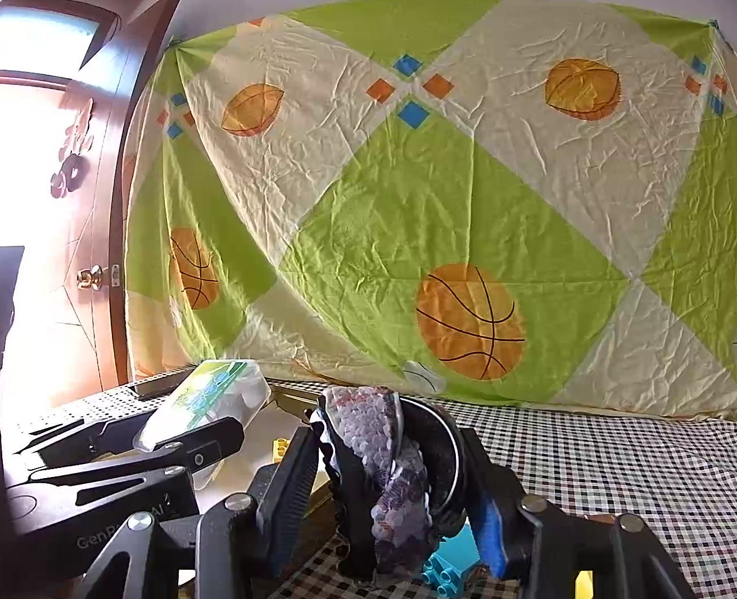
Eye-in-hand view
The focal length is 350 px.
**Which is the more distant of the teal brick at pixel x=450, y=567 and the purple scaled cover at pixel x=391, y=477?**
teal brick

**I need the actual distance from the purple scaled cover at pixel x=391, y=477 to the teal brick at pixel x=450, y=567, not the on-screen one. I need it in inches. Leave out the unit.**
5.0

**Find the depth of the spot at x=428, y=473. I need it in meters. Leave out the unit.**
0.091

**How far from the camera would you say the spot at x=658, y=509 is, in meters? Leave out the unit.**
0.187

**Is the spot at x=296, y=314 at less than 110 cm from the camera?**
Yes

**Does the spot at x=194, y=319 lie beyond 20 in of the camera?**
Yes

